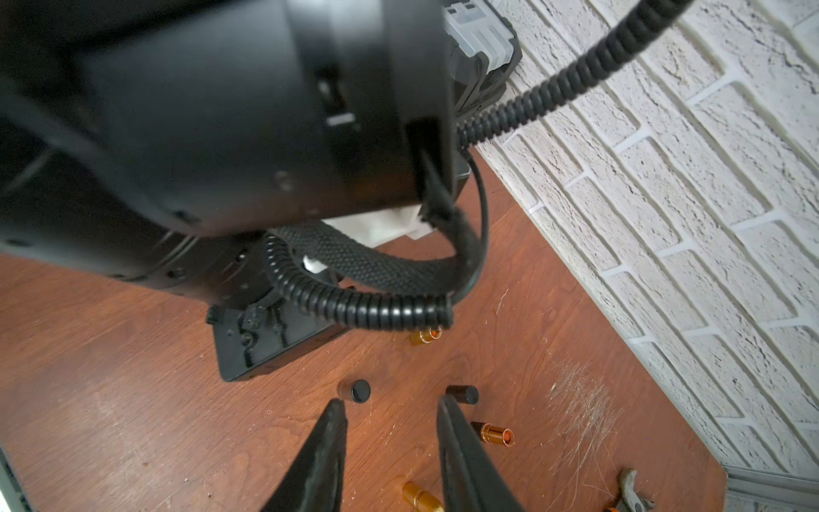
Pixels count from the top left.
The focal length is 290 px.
[request] In the wrist view, how should the gripper be shifted to sit in line with the gold tube at (493,434)?
[reply] 11.2 cm to the right, then 24.5 cm down
[request] Quick check: fingertips to the gold tube at (493,434), along the approach axis, how far?
[reply] 15.4 cm
[request] Which way, and how far, should the hand shift sideways to be centered on the black cap at (465,393)?
[reply] 8.0 cm to the right
[request] What is the projected distance from the fingertips to the black cap at (465,393) along the approach direction?
[reply] 18.0 cm
